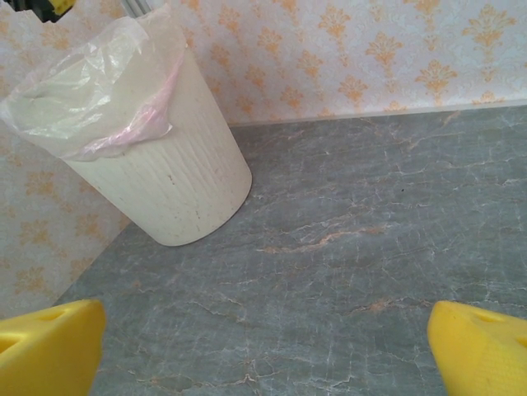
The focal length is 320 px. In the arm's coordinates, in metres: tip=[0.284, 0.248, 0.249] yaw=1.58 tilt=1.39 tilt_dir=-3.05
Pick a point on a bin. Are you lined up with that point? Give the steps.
Bin: at (165, 186)
Spot straight below the gripper: below the picture
Gap right in the picture ≈ -0.204 m
Gap up in the picture ≈ 0.313 m
Picture right, in the arm's axes = (cos(yaw), sin(yaw)) = (cos(1.58), sin(1.58)) = (-0.009, 1.000)
Picture up, in the arm's axes = (-sin(yaw), cos(yaw)) = (-1.000, -0.009)
Move = gap right × picture right + gap up × picture up = -0.204 × (-0.009, 1.000) + 0.313 × (-1.000, -0.009) = (-0.311, -0.207) m
Goal = tip + move = (0.284, 0.248) + (-0.311, -0.207) = (-0.027, 0.041) m
Distance to move = √((-0.311)² + (-0.207)²) = 0.374 m
Lined up (within 0.02 m)? 0.374 ≥ 0.02, so no
